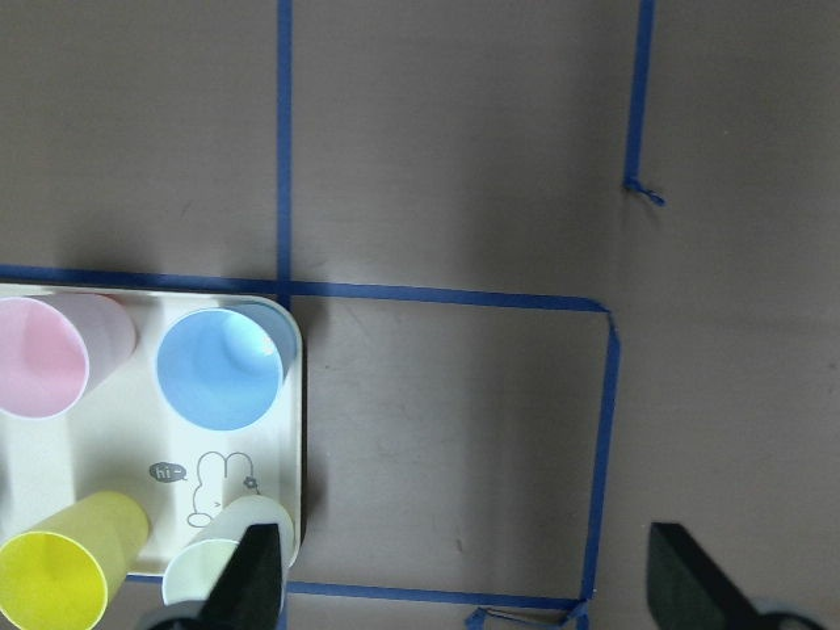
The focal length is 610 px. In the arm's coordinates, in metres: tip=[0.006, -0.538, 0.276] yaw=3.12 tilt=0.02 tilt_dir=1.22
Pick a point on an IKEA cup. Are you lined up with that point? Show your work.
IKEA cup: at (62, 340)
Where the gripper would land: (446, 343)
Error right in the image: about -0.272 m
Error up in the image: about 0.009 m
Image right, in the arm's axes = (cos(yaw), sin(yaw)) = (cos(3.12), sin(3.12)) = (-1.000, 0.022)
Image up, in the arm's axes = (-sin(yaw), cos(yaw)) = (-0.022, -1.000)
Move = error right * image right + error up * image up = -0.272 * (-1.000, 0.022) + 0.009 * (-0.022, -1.000) = (0.272, -0.015) m
Target = tip + move = (0.006, -0.538) + (0.272, -0.015) = (0.278, -0.553) m
Distance to move = sqrt(0.272^2 + (-0.015)^2) = 0.272 m
Lined up (within 0.02 m)? 0.272 >= 0.02, so no
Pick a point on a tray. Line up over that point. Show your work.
Tray: at (121, 440)
Where the gripper would land: (446, 343)
Error right in the image: about -0.245 m
Error up in the image: about -0.070 m
Image right, in the arm's axes = (cos(yaw), sin(yaw)) = (cos(3.12), sin(3.12)) = (-1.000, 0.022)
Image up, in the arm's axes = (-sin(yaw), cos(yaw)) = (-0.022, -1.000)
Move = error right * image right + error up * image up = -0.245 * (-1.000, 0.022) + (-0.070) * (-0.022, -1.000) = (0.247, 0.065) m
Target = tip + move = (0.006, -0.538) + (0.247, 0.065) = (0.253, -0.473) m
Distance to move = sqrt(0.247^2 + 0.065^2) = 0.255 m
Lined up already (within 0.02 m)? 0.255 >= 0.02, so no
